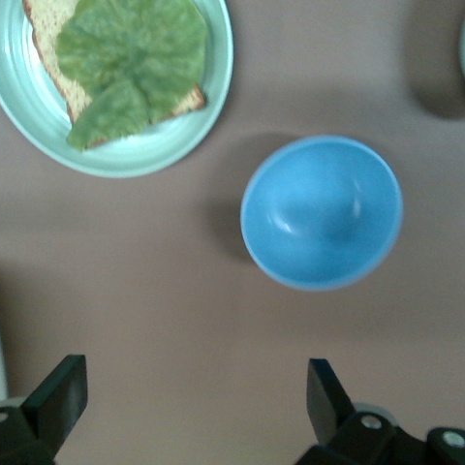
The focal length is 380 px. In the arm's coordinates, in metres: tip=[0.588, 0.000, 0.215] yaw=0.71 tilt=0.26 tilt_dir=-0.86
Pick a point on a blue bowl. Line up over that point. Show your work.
Blue bowl: pixel (322, 203)
Where the gripper would land: (209, 220)
Error right in the picture ≈ 0.108 m
Error up in the picture ≈ 0.018 m
Picture right, in the arm's axes = (cos(yaw), sin(yaw)) = (cos(0.71), sin(0.71)) = (0.758, 0.652)
Picture up, in the arm's axes = (-sin(yaw), cos(yaw)) = (-0.652, 0.758)
Move = error right × picture right + error up × picture up = 0.108 × (0.758, 0.652) + 0.018 × (-0.652, 0.758) = (0.070, 0.084) m
New position = tip + move = (0.588, 0.000) + (0.070, 0.084) = (0.658, 0.084) m
Length of the move = √(0.070² + 0.084²) = 0.109 m
Lined up before moving (within 0.02 m)? 0.109 ≥ 0.02, so no
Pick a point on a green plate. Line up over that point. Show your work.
Green plate: pixel (25, 91)
Where the gripper would land: (209, 220)
Error right in the picture ≈ -0.150 m
Error up in the picture ≈ 0.125 m
Picture right, in the arm's axes = (cos(yaw), sin(yaw)) = (cos(0.71), sin(0.71)) = (0.758, 0.652)
Picture up, in the arm's axes = (-sin(yaw), cos(yaw)) = (-0.652, 0.758)
Move = error right × picture right + error up × picture up = -0.150 × (0.758, 0.652) + 0.125 × (-0.652, 0.758) = (-0.195, -0.003) m
New position = tip + move = (0.588, 0.000) + (-0.195, -0.003) = (0.393, -0.003) m
Length of the move = √((-0.195)² + (-0.003)²) = 0.195 m
Lined up before moving (within 0.02 m)? 0.195 ≥ 0.02, so no
